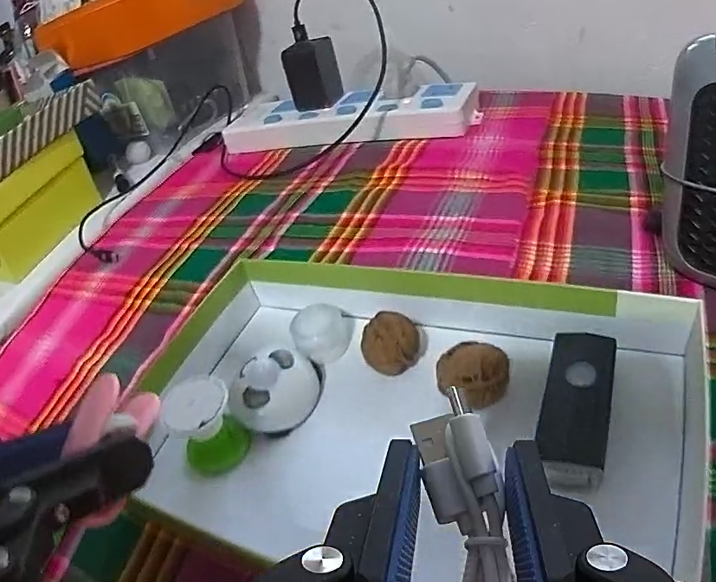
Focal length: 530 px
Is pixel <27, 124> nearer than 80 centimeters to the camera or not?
yes

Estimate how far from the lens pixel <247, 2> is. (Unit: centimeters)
63.7 centimeters.

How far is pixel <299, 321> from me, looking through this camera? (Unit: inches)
I'd estimate 10.4 inches.

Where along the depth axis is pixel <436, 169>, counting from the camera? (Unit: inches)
Somewhere near 15.5 inches.

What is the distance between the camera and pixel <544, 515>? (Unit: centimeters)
That's 8.4 centimeters.

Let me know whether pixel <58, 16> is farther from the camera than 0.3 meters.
yes

